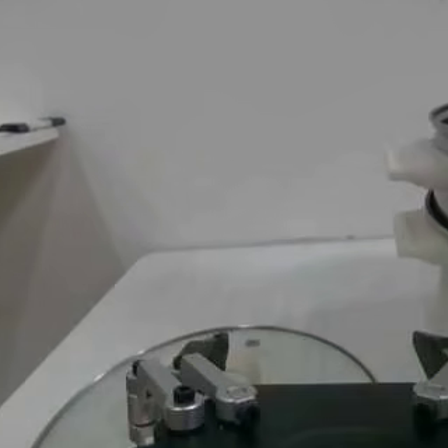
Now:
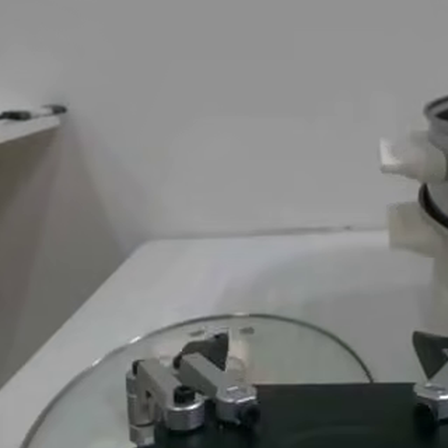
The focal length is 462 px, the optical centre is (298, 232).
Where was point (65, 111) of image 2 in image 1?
[63, 123]
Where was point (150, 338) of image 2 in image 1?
[153, 351]
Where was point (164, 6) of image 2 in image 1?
[163, 17]
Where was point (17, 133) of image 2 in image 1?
[16, 146]
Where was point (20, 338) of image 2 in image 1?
[20, 352]
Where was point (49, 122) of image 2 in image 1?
[48, 134]
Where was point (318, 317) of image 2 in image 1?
[323, 327]
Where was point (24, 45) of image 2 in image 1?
[23, 58]
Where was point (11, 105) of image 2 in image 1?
[9, 118]
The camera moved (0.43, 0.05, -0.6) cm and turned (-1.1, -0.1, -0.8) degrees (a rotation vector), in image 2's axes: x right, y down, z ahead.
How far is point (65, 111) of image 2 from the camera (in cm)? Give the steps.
Match in image 1: (63, 123)
Lens distortion: small
Corrected for the turn = (63, 123) rotated by (1.1, 0.1, 0.8) degrees = (65, 110)
Shift in y = 110 - 111 = -1 px, too small to triangulate
Depth by eye ≈ 68.0 cm
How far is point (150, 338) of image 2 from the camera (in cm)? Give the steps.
Match in image 1: (153, 351)
Lens distortion: small
Corrected for the turn = (153, 351) rotated by (1.1, 0.1, 0.8) degrees = (153, 340)
Shift in x = 153 - 150 = 3 px, too small to triangulate
Depth by eye ≈ 48.6 cm
